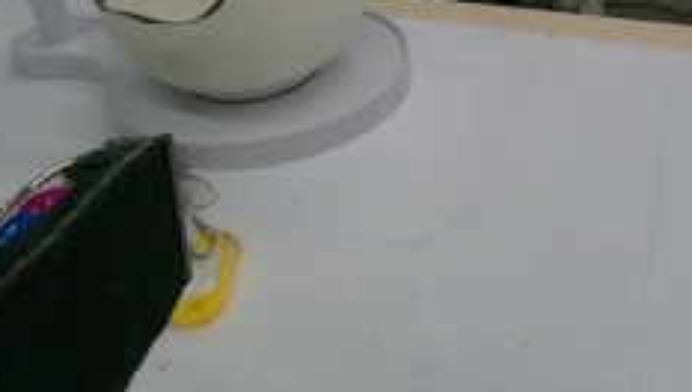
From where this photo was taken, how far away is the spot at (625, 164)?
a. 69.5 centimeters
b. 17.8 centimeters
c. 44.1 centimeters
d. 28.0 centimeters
d
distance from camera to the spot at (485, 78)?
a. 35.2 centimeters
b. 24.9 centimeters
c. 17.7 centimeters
a
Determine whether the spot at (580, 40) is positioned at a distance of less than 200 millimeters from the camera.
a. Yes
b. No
b
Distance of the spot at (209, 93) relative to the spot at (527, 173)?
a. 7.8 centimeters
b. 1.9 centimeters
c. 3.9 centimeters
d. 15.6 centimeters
d
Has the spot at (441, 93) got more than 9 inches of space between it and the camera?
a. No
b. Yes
b
